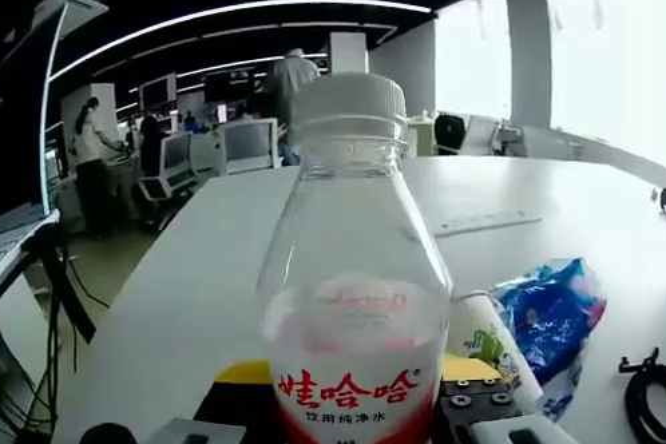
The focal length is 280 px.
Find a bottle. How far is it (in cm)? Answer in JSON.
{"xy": [355, 284], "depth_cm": 6.4}
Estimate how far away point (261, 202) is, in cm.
59.2
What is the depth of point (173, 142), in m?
2.050
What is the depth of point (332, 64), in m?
4.785
